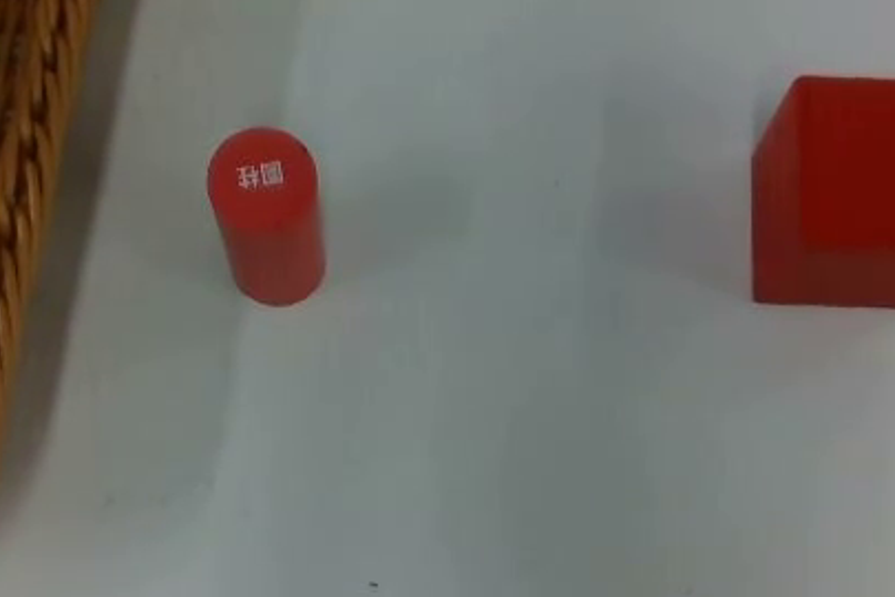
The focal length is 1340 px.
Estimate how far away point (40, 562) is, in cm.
39.2
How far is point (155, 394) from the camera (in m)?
0.405
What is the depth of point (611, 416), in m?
0.400
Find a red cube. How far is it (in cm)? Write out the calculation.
Position in the image: (867, 191)
Opposite edges: (864, 305), (872, 77)
Span in pixels = sqrt((872 - 864)^2 + (305 - 77)^2) = 228 px
Real span: about 6.5 cm
Distance = focal length * real span / span in pixels = 1340 * 6.5 / 228 = 38.2 cm
